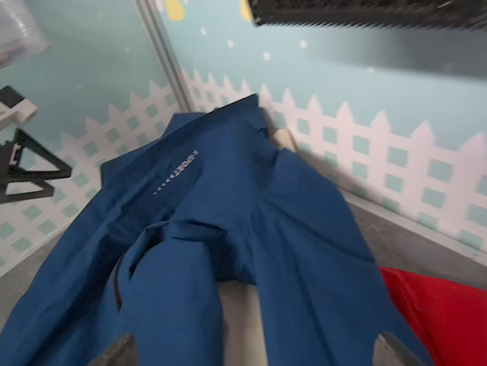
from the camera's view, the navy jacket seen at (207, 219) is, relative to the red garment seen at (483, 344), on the left.
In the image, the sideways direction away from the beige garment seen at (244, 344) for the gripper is right.
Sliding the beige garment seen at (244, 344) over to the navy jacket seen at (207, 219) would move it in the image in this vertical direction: up.
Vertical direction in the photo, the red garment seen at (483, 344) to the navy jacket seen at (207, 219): up.
